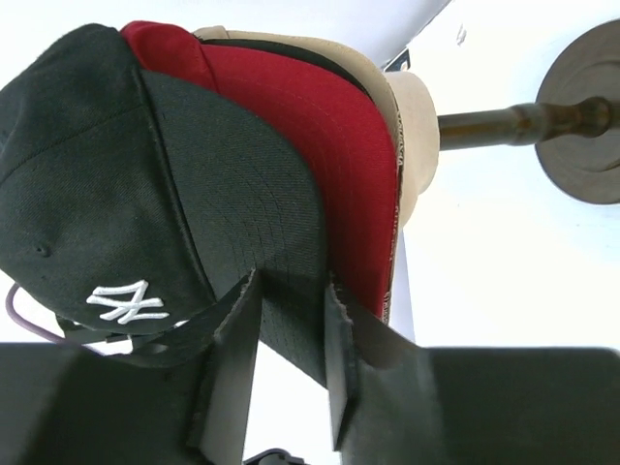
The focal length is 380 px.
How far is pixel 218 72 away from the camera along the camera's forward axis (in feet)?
0.503

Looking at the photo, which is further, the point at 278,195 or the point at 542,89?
the point at 542,89

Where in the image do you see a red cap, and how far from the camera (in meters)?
(320, 126), 0.144 meters

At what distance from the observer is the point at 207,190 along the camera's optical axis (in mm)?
148

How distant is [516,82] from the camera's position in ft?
1.435

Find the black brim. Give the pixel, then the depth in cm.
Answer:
(281, 232), 13.8 cm

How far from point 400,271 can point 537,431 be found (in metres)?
0.845

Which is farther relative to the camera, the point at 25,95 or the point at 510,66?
the point at 510,66

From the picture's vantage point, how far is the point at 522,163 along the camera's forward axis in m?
0.448

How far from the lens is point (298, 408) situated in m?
0.840

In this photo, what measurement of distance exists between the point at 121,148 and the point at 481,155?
0.488 m

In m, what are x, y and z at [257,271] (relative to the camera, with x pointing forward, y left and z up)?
(0.143, 0.020, -0.013)

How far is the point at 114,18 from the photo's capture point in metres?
0.480

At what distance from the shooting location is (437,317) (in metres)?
0.717

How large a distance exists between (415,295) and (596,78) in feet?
1.784

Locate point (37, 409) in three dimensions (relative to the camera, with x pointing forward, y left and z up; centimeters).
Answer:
(3.1, 2.2, -1.4)

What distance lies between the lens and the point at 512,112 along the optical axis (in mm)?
291

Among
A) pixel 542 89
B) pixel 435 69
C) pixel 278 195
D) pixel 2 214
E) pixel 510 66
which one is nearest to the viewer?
pixel 278 195

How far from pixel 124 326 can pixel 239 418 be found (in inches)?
5.10
